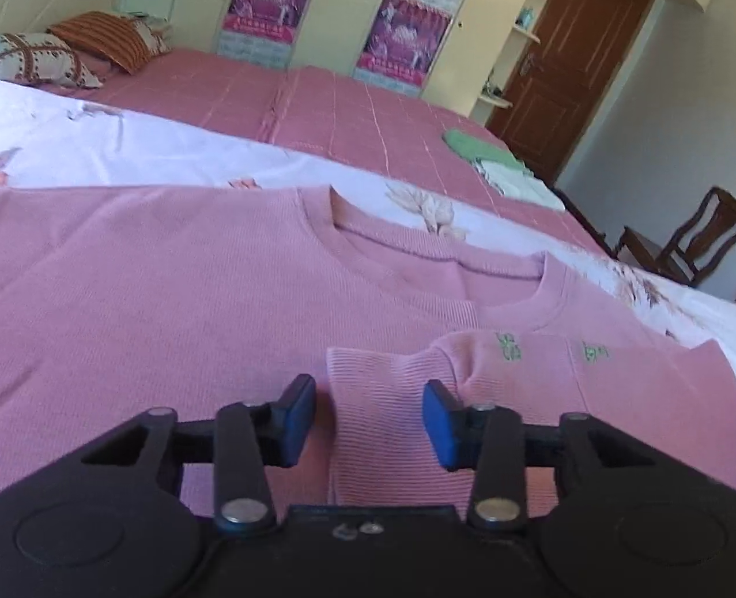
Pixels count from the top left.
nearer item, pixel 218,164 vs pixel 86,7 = pixel 218,164
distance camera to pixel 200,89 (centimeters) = 114.9
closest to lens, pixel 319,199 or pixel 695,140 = pixel 319,199
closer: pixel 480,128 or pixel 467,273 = pixel 467,273
